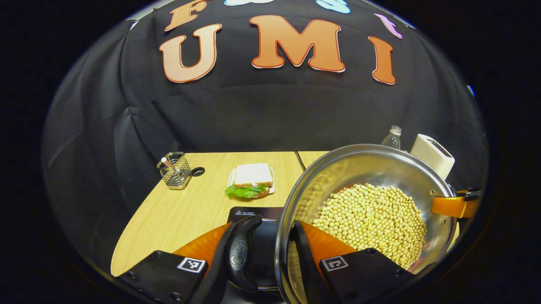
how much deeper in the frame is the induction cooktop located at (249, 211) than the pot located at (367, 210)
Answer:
roughly 12.6 cm
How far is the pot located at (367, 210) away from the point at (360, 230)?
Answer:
roughly 3.8 cm
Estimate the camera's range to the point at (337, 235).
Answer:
roughly 14.3 cm
